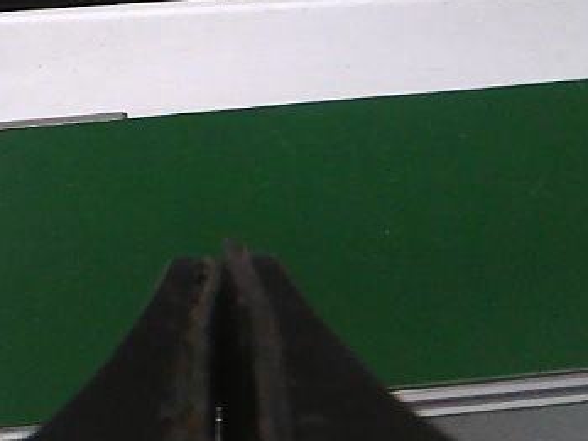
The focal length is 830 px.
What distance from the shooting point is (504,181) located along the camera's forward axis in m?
0.372

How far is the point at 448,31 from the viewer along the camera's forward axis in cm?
54.7

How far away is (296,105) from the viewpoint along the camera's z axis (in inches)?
15.68

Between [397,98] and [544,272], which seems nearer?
[544,272]

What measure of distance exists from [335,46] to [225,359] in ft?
1.447

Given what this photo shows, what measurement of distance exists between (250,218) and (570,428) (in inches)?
5.77

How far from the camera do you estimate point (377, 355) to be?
0.318 meters

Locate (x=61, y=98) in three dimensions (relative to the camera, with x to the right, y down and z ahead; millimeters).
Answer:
(-142, -74, 494)

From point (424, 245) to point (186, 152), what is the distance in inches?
4.46

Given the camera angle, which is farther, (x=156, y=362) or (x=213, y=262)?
(x=213, y=262)

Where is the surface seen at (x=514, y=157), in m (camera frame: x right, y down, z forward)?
(0.098, -0.029, 0.382)

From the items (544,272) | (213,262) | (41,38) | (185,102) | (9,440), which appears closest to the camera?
(213,262)

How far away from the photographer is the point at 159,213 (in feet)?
1.163

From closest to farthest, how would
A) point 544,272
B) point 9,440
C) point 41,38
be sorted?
point 9,440 → point 544,272 → point 41,38

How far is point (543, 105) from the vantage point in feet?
1.323

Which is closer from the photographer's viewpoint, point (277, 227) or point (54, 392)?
point (54, 392)

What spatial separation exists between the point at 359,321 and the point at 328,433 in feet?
0.831

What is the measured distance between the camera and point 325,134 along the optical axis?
38.7 centimetres

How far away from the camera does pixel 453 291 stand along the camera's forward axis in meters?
0.335

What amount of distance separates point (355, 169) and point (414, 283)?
0.203ft

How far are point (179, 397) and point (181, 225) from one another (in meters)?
0.275

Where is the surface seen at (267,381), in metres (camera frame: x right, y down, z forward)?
(-0.003, 0.016, 0.084)

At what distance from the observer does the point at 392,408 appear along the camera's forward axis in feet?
0.259
